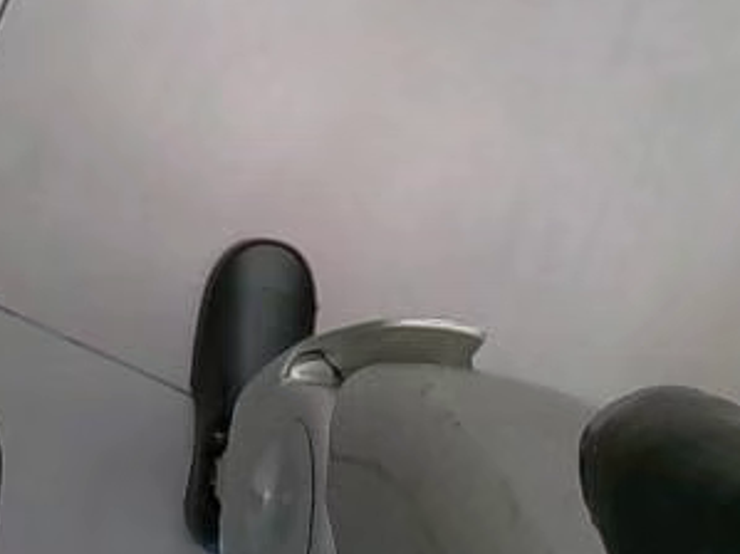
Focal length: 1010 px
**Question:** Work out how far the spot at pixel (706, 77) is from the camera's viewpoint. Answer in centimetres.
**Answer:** Roughly 65.0 cm from the viewpoint.

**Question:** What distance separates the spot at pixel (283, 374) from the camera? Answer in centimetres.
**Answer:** I'd say 35.5 cm.

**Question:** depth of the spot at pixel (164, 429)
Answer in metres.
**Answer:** 0.600 m.

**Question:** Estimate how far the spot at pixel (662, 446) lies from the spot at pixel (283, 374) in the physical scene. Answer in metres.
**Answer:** Around 0.266 m, point to point.

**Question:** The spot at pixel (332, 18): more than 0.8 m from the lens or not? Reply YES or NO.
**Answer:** NO

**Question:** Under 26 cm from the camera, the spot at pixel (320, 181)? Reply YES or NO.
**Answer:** NO

